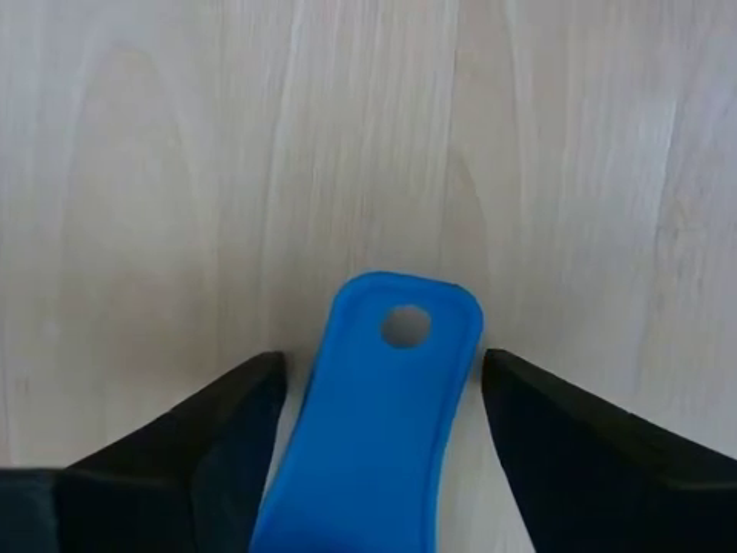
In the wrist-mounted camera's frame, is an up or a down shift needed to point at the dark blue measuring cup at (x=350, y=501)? down
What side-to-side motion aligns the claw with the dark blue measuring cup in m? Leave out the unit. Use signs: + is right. -0.006
